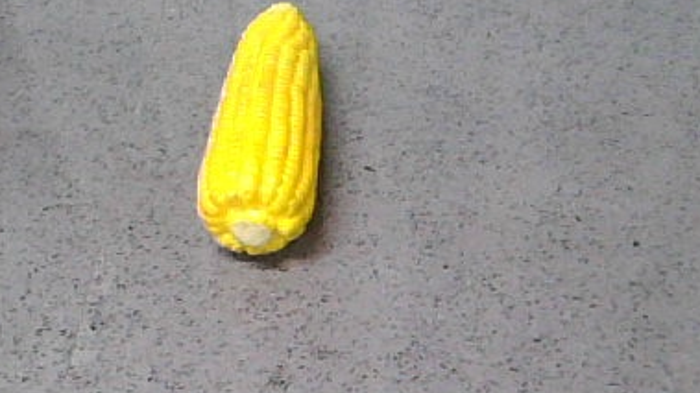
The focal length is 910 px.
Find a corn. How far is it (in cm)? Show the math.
Location: (257, 178)
Edges: (212, 123), (321, 133)
Apparent size = sqrt((321 - 212)^2 + (133 - 123)^2) = 109 px
Real size ≈ 4.9 cm
Depth = focal length * real size / apparent size = 910 * 4.9 / 109 = 40.9 cm
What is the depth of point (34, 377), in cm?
36.3
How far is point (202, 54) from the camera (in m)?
0.527
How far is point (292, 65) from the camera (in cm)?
43.9
